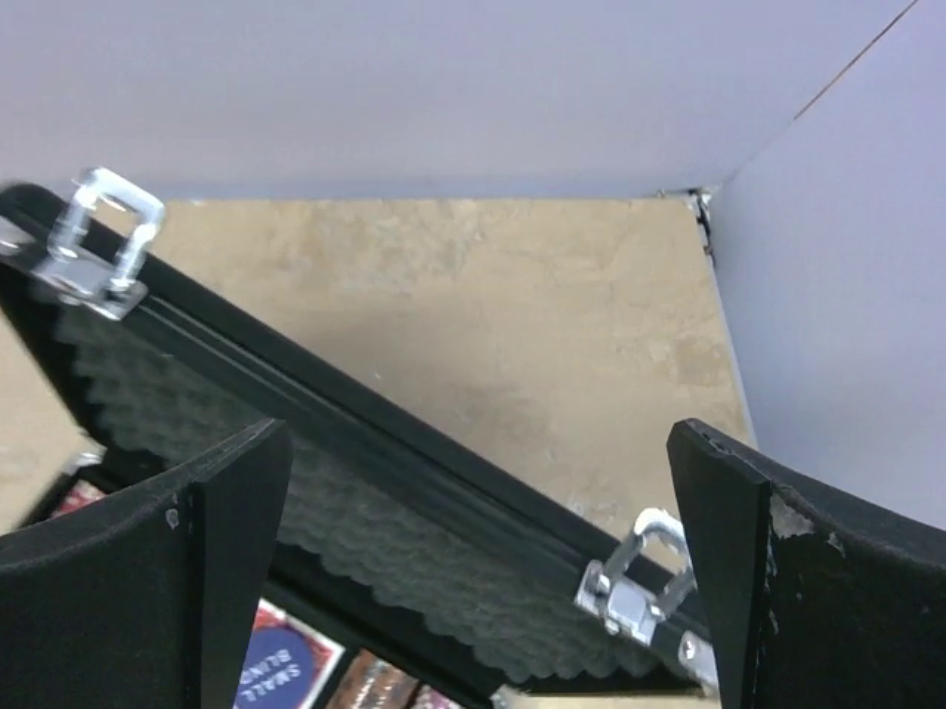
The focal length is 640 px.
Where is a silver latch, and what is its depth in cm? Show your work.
Pixel: (93, 284)
Edges: (78, 304), (136, 186)
Size in pixels = √((136 - 78)² + (304 - 186)²) = 131 px
Physical size ≈ 4.0 cm
Depth = focal length × physical size / size in pixels = 640 × 4.0 / 131 = 19.5 cm
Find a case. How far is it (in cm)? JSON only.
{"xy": [441, 567], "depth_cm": 28.5}
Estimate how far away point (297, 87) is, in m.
0.387
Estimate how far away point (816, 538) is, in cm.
8.4
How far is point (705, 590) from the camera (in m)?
0.126
